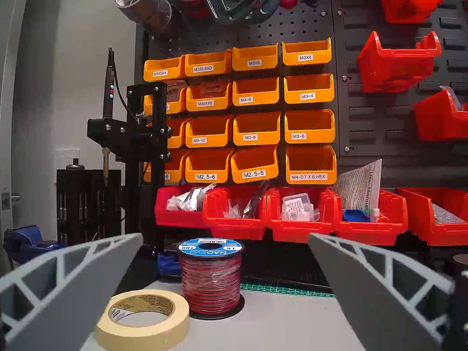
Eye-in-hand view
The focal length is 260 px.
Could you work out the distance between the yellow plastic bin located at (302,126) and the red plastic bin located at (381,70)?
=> Somewhere around 17.7 cm.
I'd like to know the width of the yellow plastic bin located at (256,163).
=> That'd be about 9.1 cm.
